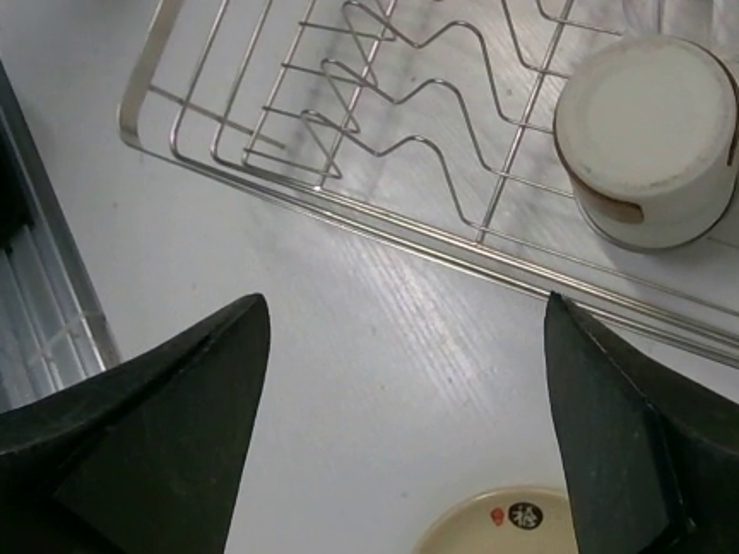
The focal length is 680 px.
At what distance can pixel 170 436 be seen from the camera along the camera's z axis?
10.0cm

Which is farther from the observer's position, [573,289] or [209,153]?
[209,153]

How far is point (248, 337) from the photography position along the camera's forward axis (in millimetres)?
138

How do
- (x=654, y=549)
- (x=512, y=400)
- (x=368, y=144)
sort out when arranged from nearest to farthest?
(x=654, y=549)
(x=512, y=400)
(x=368, y=144)

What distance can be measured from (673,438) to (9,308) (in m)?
0.576

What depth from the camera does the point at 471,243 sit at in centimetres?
36.8

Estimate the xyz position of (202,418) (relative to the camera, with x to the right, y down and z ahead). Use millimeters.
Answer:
(-27, 22, 112)

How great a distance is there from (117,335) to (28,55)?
0.929 ft

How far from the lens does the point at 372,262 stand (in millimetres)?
410

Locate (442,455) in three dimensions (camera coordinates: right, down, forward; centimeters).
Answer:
(4.0, 9.8, 37.3)

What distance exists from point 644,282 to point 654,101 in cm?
11.8

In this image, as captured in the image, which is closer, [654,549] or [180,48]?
[654,549]

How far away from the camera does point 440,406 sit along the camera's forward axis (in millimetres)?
378

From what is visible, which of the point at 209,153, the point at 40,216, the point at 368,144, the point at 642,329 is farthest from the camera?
the point at 40,216

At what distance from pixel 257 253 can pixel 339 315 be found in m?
0.076

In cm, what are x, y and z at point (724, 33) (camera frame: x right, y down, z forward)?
(14.3, -9.8, 25.2)

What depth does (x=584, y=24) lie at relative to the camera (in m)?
0.339

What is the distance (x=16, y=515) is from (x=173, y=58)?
49.9cm

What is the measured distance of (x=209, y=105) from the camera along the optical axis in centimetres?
49.0

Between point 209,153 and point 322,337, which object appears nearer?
point 322,337

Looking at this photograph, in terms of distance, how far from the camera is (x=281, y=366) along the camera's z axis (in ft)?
1.415

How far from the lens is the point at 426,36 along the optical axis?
409mm
